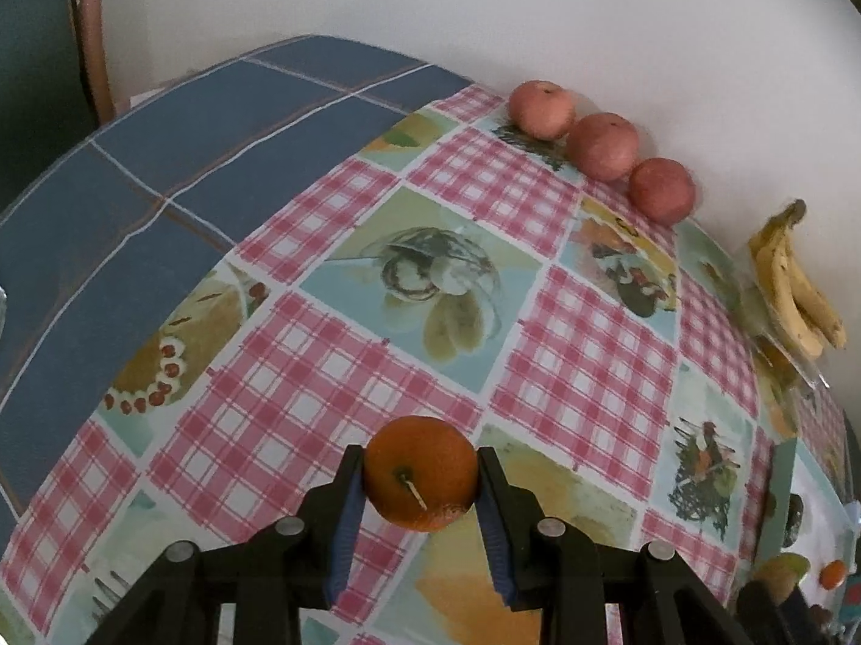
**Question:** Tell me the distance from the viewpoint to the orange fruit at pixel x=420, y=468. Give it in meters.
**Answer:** around 0.101 meters

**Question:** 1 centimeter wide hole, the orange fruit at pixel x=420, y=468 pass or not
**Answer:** nope

